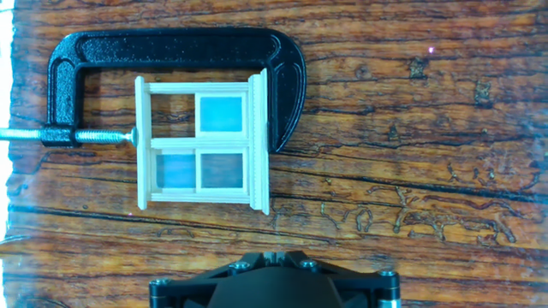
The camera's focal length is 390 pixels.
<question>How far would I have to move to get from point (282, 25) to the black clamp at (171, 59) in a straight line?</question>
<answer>5.2 inches.</answer>
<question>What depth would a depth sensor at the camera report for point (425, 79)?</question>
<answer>17.2 inches.</answer>
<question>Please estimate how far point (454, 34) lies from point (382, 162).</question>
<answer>6.4 inches.</answer>
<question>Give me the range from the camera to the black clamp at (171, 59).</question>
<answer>17.3 inches.</answer>
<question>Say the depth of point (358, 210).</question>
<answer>17.4 inches.</answer>
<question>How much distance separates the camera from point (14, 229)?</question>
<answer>18.4 inches.</answer>
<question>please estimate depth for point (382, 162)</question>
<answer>17.3 inches.</answer>
